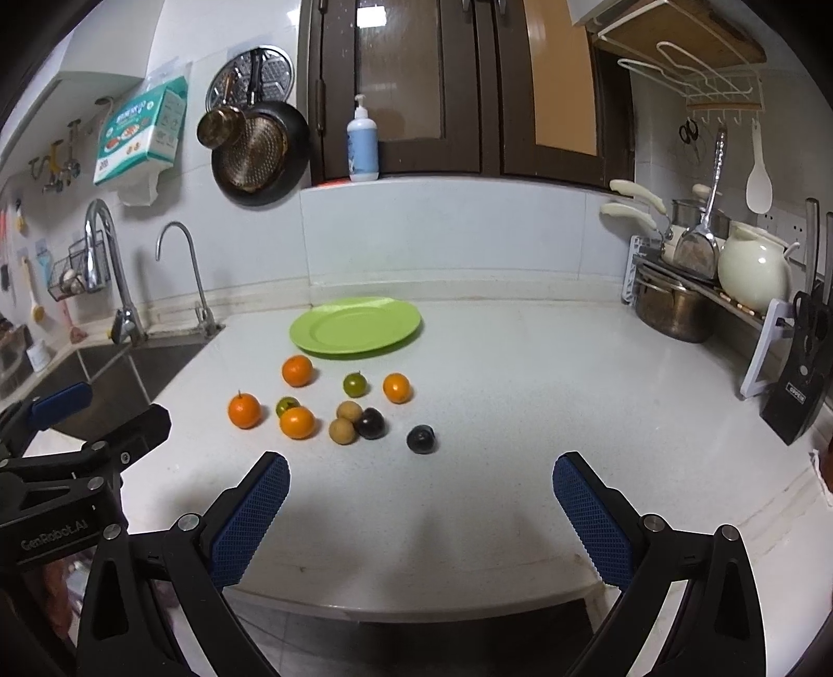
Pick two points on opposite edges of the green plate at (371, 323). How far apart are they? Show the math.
True size ≈ 21.7 cm
Edge pixels: (289, 335), (420, 316)
Size in pixels = sqrt((420 - 289)^2 + (335 - 316)^2) = 132 px
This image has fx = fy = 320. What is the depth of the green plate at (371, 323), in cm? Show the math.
Depth = focal length * true size / size in pixels = 320 * 21.7 / 132 = 52.6 cm
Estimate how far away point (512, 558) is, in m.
0.19
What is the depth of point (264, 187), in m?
0.49
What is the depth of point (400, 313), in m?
0.55
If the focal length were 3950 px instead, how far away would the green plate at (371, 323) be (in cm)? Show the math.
Depth = focal length * true size / size in pixels = 3950 * 21.7 / 132 = 649.4 cm
